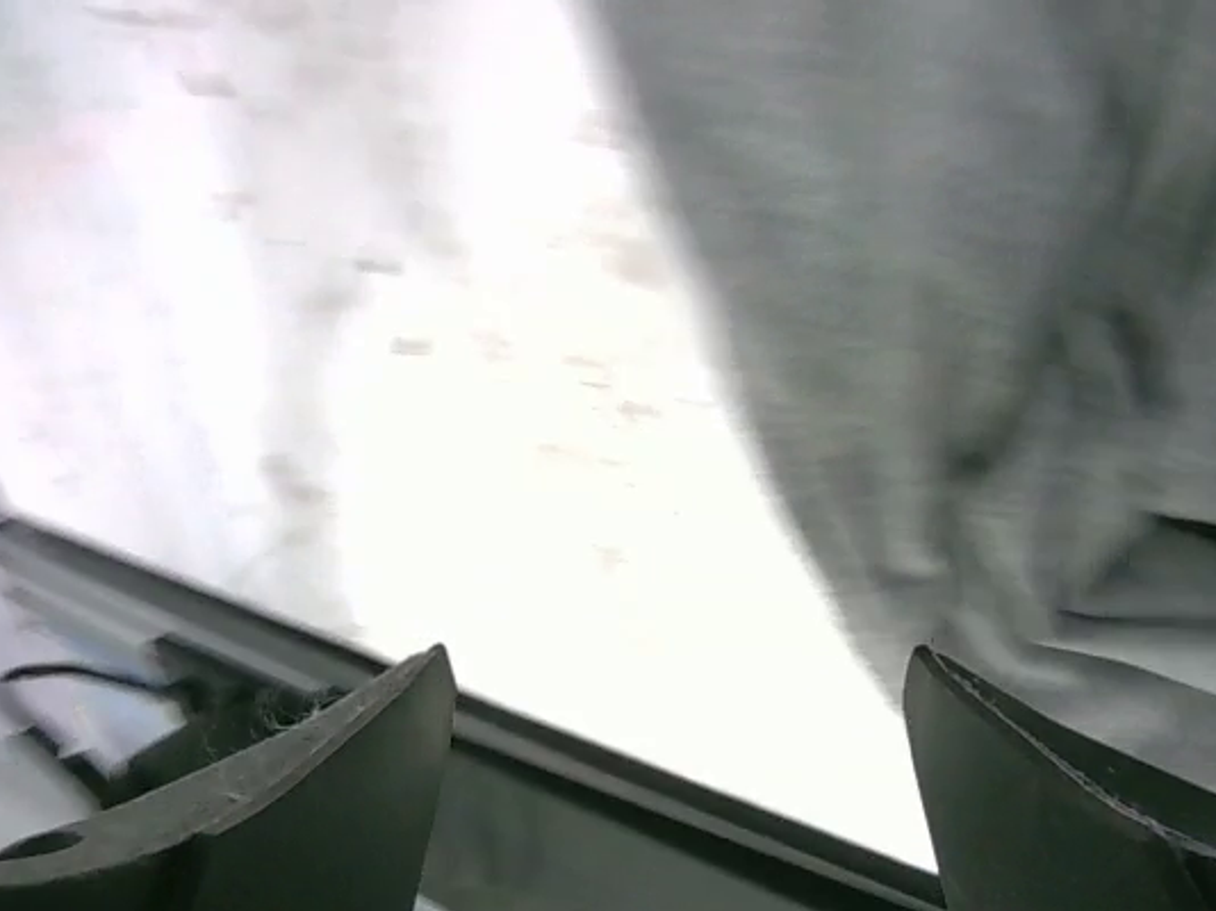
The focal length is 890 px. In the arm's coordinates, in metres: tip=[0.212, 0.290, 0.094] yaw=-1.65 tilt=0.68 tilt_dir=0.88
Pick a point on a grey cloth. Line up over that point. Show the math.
Grey cloth: pixel (1034, 354)
Going straight down, the gripper lands at: (886, 482)
Offset right in the picture ≈ 0.029 m
Offset up in the picture ≈ 0.036 m
Picture right, in the arm's axes = (cos(yaw), sin(yaw)) = (cos(-1.65), sin(-1.65)) = (-0.079, -0.997)
Picture up, in the arm's axes = (-sin(yaw), cos(yaw)) = (0.997, -0.079)
Move = offset right × picture right + offset up × picture up = 0.029 × (-0.079, -0.997) + 0.036 × (0.997, -0.079) = (0.034, -0.032) m
Goal = tip + move = (0.212, 0.290) + (0.034, -0.032) = (0.246, 0.258) m
Length of the move = √(0.034² + (-0.032)²) = 0.047 m
Lined up already (within 0.02 m)? 0.047 ≥ 0.02, so no
